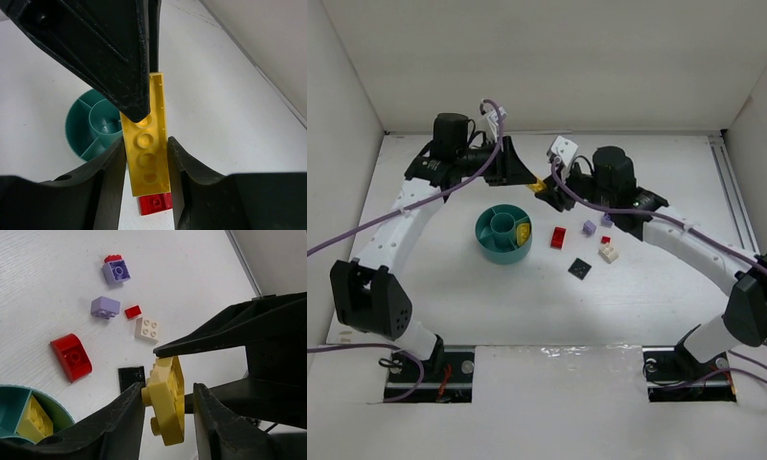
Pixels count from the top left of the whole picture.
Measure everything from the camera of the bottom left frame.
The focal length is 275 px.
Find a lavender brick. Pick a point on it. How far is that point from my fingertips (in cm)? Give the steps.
Where the fingertips would meet: pixel (167, 388), depth ≈ 14.9 cm
Lavender brick: pixel (105, 307), depth ≈ 39.5 cm
Ahead = object depth - fingertip depth = 39.5 - 14.9 = 24.6 cm
Right of the fingertips ≈ -10.0 cm
Down from the fingertips ≈ -9.0 cm
Straight-line distance = √(ahead² + right² + down²) = √(24.6² + (-10.0)² + (-9.0)²) = 28.0 cm
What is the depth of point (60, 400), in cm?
36.9
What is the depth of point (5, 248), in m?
0.341
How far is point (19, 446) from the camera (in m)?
0.039
